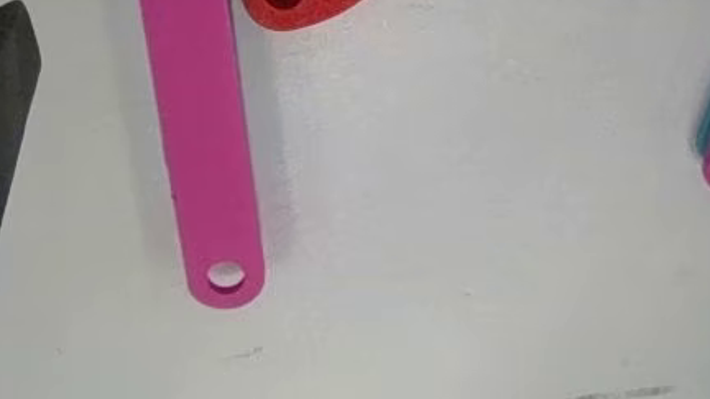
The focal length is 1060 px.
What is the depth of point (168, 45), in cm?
24.3
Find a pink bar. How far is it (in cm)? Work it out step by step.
Location: (188, 40)
Edges: (147, 52), (235, 38)
Apparent size = √((235 - 147)² + (52 - 38)²) = 89 px
Real size ≈ 2.0 cm
Depth = focal length · real size / apparent size = 1060 · 2.0 / 89 = 23.8 cm
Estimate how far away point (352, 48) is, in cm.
26.0
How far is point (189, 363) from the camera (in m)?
0.291
